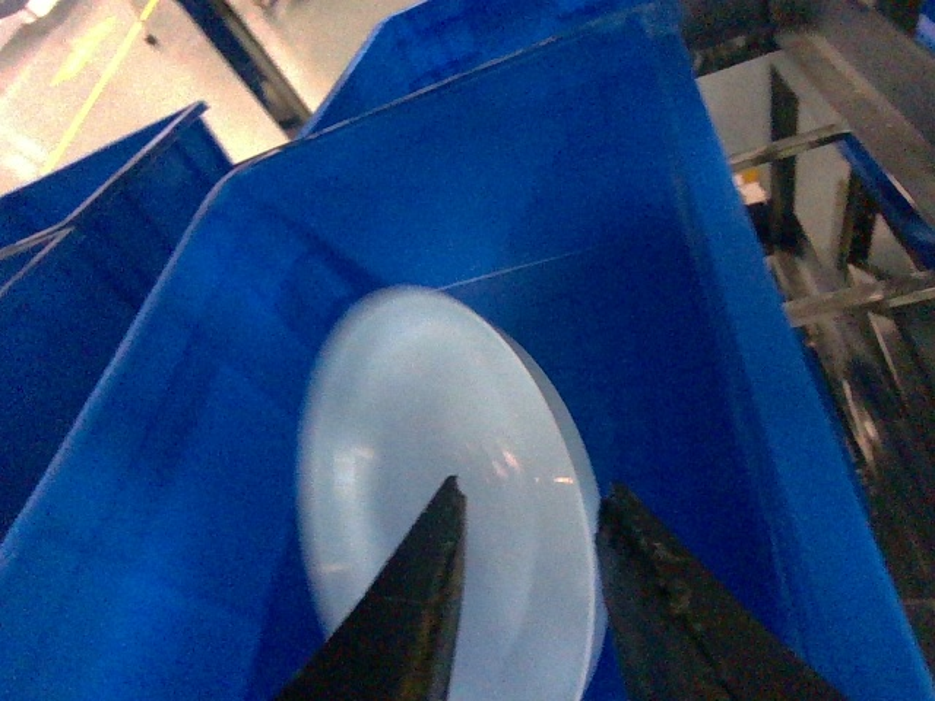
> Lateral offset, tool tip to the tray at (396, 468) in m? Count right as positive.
-0.051
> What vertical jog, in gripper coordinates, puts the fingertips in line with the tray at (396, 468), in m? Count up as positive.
-0.115
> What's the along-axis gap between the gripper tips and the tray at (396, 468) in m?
0.143
